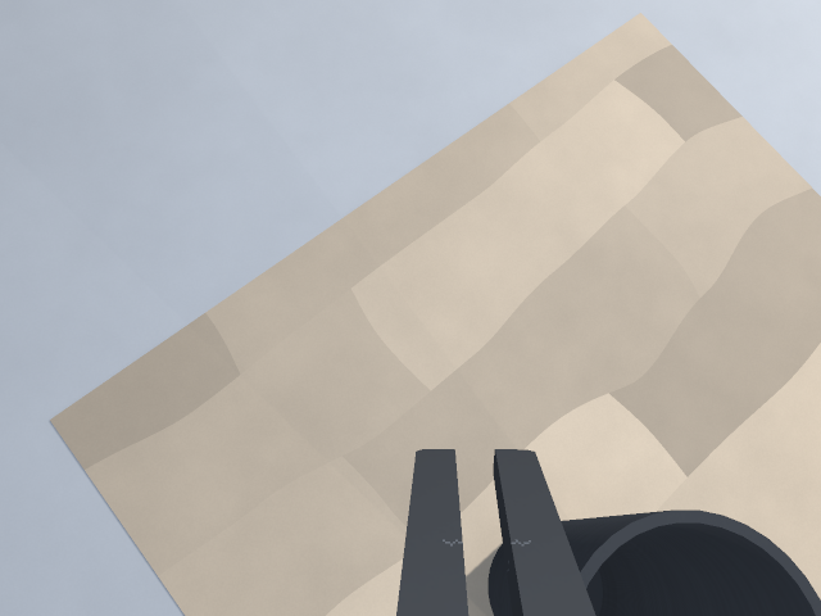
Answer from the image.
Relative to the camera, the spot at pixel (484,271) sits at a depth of 27.9 cm.
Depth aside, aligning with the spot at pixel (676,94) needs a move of 12.5 cm right and 1.8 cm up.
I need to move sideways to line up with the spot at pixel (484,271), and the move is 2.1 cm right.
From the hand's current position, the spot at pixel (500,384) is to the right.
